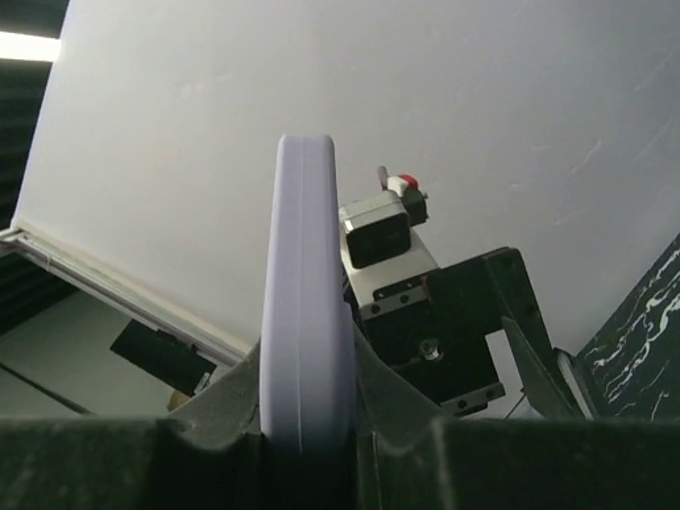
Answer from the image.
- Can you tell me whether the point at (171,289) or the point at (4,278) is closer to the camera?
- the point at (171,289)
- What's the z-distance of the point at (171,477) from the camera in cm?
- 3.8 cm
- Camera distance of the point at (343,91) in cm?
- 75.9 cm
